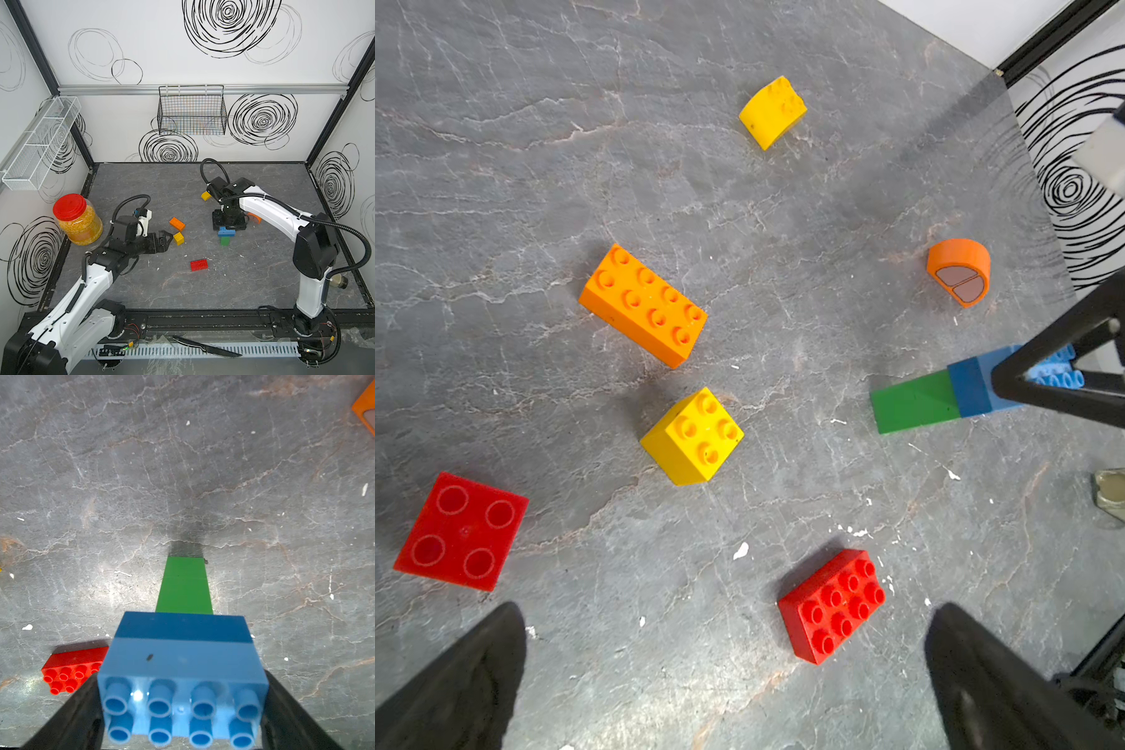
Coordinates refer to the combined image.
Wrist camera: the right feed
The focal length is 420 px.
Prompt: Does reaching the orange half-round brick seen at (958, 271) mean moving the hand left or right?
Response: right

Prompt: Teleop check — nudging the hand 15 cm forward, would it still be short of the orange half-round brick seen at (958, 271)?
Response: yes

